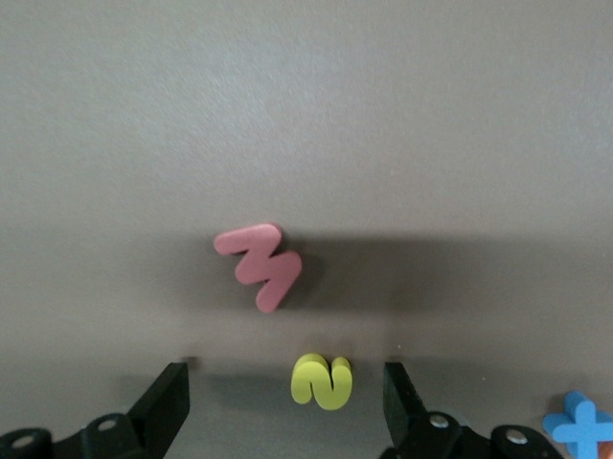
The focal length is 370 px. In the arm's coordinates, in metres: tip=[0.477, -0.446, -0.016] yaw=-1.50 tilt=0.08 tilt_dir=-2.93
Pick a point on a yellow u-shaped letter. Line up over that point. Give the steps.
Yellow u-shaped letter: pixel (311, 382)
Going straight down, the gripper lands at: (286, 373)
Error right in the picture ≈ 0.011 m
Error up in the picture ≈ 0.005 m (measured in the arm's xy plane; from this camera angle, the point appears below the landing spot)
Picture right, in the arm's axes = (cos(yaw), sin(yaw)) = (cos(-1.50), sin(-1.50)) = (0.071, -0.997)
Picture up, in the arm's axes = (-sin(yaw), cos(yaw)) = (0.997, 0.071)
Move = error right × picture right + error up × picture up = 0.011 × (0.071, -0.997) + 0.005 × (0.997, 0.071) = (0.006, -0.011) m
New position = tip + move = (0.477, -0.446) + (0.006, -0.011) = (0.483, -0.457) m
Distance to move = √(0.006² + (-0.011)²) = 0.013 m
Lined up to begin with (within 0.02 m)? 0.013 < 0.02, so yes
